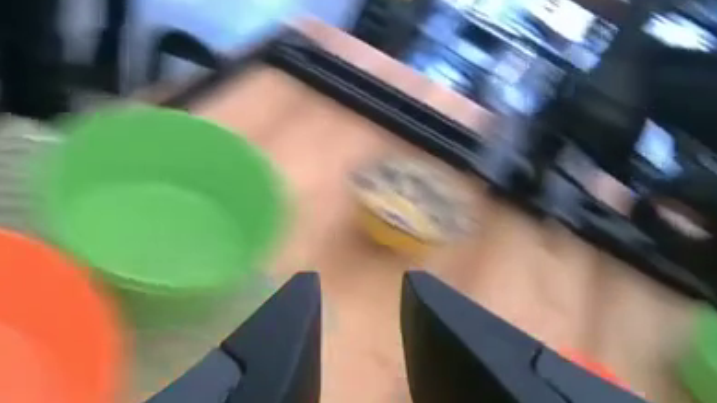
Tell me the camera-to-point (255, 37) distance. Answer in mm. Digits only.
776
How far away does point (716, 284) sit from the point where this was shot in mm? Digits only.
387
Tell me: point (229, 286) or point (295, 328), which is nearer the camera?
point (295, 328)
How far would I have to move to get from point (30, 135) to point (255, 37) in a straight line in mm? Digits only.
476
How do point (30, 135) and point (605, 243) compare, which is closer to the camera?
point (30, 135)
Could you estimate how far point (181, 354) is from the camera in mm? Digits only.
273
